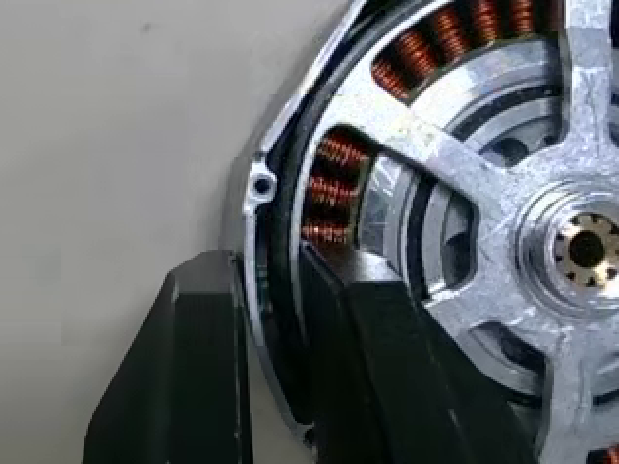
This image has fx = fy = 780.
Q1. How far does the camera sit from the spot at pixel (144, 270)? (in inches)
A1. Around 4.6 inches.

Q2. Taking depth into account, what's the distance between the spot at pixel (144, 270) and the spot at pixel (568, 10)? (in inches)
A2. Around 2.8 inches.

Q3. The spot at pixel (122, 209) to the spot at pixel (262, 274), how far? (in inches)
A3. Around 1.0 inches.

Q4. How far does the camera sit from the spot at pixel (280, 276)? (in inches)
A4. Around 4.1 inches.

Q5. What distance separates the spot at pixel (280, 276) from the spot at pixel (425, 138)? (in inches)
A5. Around 1.1 inches.

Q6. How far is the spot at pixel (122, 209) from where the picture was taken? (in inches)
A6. Around 4.6 inches.

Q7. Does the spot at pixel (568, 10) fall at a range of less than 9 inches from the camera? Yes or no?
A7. Yes.

